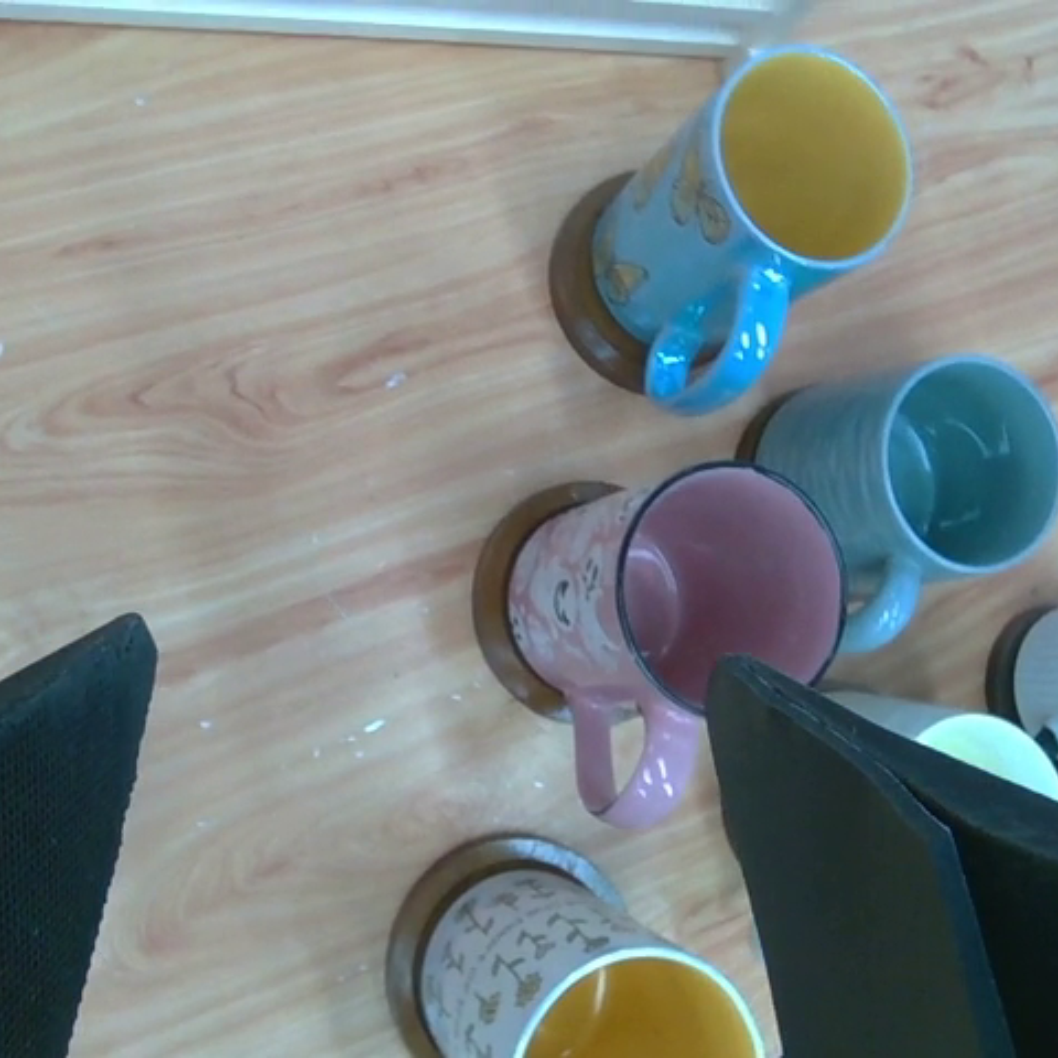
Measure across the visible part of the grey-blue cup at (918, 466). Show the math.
True size ~ 9.1 cm
Edges: (876, 375), (968, 576)
Size in the image = sqrt((968 - 876)**2 + (576 - 375)**2) = 221 px
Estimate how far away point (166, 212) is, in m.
0.410
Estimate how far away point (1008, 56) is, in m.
0.535
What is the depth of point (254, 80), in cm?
42.5
